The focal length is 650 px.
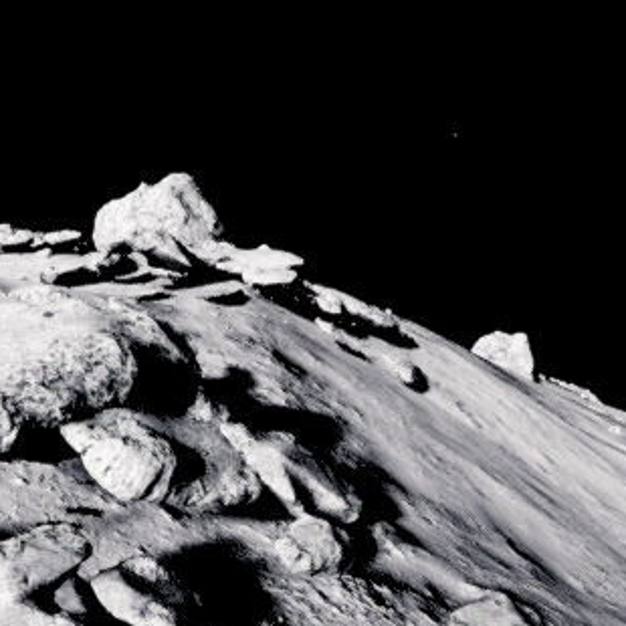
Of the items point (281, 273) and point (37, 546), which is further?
point (281, 273)

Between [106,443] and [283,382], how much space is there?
4230mm

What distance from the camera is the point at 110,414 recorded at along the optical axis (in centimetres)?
367

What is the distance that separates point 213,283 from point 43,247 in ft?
29.3

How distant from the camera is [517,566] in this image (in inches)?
232

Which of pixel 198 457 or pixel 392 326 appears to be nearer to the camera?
pixel 198 457

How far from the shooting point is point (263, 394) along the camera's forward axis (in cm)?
699

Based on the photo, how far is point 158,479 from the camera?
3428 mm

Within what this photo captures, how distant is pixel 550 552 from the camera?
262 inches

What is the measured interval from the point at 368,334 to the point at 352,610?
11207 millimetres

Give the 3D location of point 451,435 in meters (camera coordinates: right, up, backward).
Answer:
(2.12, -1.87, -9.52)

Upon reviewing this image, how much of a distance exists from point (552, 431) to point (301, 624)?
38.7 ft

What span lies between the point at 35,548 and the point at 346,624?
1.85 m

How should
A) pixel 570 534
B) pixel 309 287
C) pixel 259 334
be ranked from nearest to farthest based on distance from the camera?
pixel 570 534 < pixel 259 334 < pixel 309 287

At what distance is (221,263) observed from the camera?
42.0ft

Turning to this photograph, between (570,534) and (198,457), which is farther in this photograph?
(570,534)

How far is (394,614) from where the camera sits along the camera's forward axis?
3.85m

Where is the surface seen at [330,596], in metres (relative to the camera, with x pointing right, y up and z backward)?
(0.11, -1.78, -3.80)

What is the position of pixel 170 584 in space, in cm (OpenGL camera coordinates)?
(-68, -130, -295)

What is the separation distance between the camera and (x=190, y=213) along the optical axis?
59.9 feet

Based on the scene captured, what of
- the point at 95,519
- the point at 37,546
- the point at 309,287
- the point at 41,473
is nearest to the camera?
the point at 37,546

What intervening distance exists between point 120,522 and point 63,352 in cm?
106

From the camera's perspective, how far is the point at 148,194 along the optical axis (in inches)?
706
